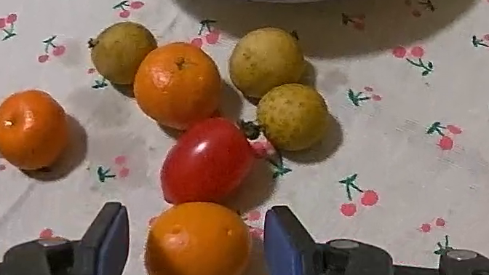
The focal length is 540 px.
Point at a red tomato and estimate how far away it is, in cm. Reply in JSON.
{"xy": [211, 158], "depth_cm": 18.6}
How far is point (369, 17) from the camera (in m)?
0.24
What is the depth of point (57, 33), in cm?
27.1
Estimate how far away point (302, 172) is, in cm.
20.2
